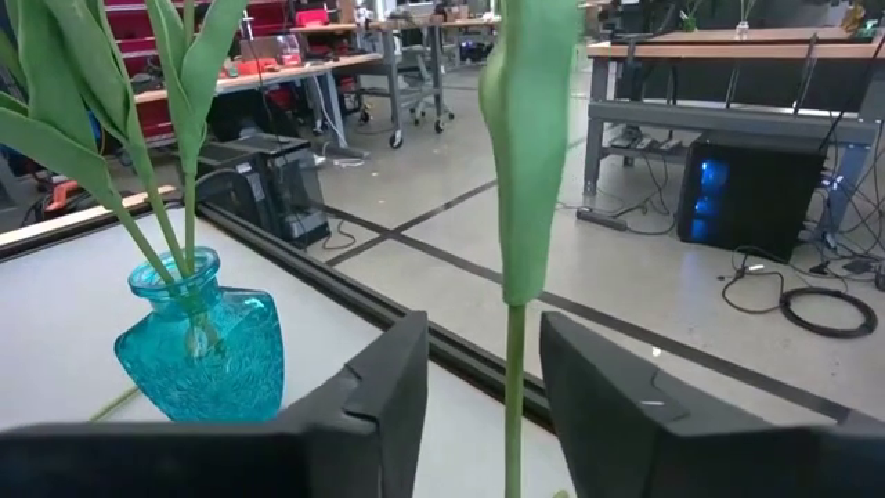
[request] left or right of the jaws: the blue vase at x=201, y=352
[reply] left
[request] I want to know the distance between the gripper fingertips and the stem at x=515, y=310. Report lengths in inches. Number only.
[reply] 0.3
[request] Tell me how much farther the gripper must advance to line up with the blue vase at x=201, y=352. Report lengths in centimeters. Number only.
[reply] 11.0
